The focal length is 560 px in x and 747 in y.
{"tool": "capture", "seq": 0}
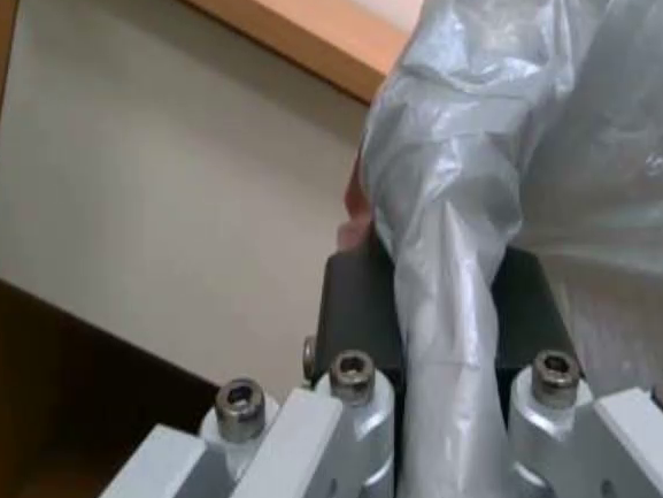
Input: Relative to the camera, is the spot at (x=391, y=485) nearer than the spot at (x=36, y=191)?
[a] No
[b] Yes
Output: b
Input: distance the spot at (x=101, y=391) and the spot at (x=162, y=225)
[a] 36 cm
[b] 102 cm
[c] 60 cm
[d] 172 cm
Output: a
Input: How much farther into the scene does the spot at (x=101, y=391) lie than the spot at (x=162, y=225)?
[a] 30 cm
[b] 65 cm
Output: a
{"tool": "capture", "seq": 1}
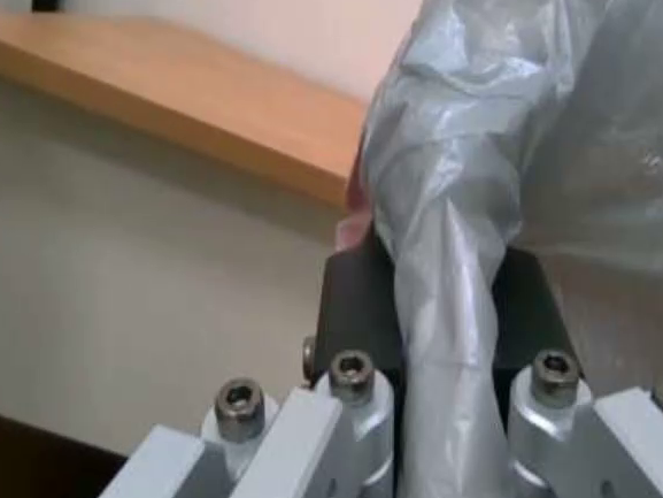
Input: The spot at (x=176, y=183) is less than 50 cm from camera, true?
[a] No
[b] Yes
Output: b
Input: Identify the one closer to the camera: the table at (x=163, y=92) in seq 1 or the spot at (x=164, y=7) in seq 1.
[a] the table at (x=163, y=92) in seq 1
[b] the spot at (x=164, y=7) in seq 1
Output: a
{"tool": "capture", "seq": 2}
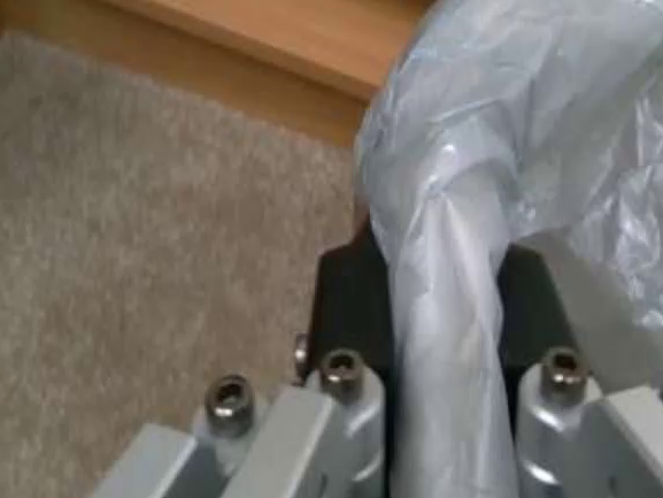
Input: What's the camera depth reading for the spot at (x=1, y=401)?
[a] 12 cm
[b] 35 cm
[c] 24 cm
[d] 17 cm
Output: b
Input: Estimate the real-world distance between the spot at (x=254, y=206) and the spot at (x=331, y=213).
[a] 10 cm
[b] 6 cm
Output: b
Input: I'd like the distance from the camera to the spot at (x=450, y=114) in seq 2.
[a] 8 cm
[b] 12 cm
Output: b
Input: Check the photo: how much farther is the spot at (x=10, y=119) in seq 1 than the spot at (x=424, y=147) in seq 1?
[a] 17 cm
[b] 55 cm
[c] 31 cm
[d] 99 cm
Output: a
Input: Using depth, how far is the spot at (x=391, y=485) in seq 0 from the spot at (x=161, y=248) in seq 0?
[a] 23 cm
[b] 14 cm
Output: a
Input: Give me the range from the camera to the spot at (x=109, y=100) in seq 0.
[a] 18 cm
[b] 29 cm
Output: b
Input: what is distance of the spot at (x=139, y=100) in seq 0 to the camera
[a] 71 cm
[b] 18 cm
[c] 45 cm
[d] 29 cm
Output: d
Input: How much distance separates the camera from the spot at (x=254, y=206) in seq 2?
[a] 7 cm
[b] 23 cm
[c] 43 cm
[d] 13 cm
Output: c
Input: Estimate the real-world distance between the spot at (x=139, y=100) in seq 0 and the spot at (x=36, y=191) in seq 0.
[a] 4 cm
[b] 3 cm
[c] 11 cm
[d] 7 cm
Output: d
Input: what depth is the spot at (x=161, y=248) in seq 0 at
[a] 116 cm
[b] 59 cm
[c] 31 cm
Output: c
